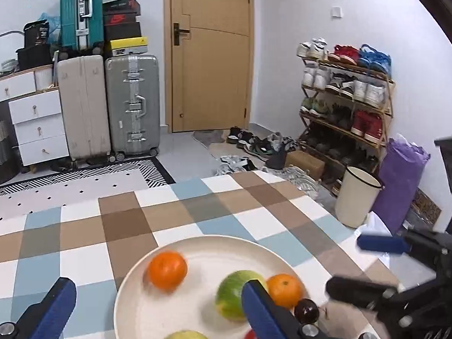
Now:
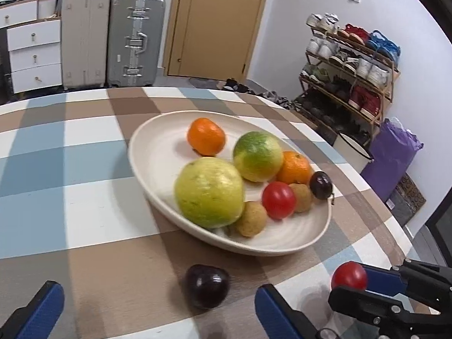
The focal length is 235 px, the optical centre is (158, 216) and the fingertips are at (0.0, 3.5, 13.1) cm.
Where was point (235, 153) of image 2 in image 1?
[217, 301]
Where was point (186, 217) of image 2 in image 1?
out of view
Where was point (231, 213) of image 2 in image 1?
out of view
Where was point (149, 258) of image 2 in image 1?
out of view
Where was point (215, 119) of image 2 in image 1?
[202, 245]
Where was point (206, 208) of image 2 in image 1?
out of view
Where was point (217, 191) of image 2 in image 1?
out of view
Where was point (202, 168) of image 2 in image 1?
out of view
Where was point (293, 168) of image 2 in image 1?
[280, 295]
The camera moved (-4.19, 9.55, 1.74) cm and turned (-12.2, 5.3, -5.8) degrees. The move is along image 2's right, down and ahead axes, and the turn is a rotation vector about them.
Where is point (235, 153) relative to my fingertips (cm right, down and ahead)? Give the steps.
Same point in image 1: (217, 301)
Lens distortion: too large to triangulate
Depth ≈ 20.9 cm
Right of the camera ≈ 7.3 cm
Down from the camera ≈ -6.0 cm
Offset = (right, down, depth) - fingertips = (7.3, -6.0, 20.9) - (0.0, 3.5, 13.1) = (7.3, -9.5, 7.8) cm
Between the fingers? no
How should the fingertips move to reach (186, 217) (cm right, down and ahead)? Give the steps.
Same point in image 1: out of view, so can't triangulate
Depth ≈ 16.0 cm
Right of the camera = (x - centre x) · depth / focal length = (186 - 158) · 16.0 / 235 = 1.9 cm
Down from the camera = (y - centre y) · depth / focal length = (217 - 216) · 16.0 / 235 = 0.1 cm
Offset = (right, down, depth) - fingertips = (1.9, 0.1, 16.0) - (0.0, 3.5, 13.1) = (1.9, -3.4, 2.9) cm
Between the fingers? no
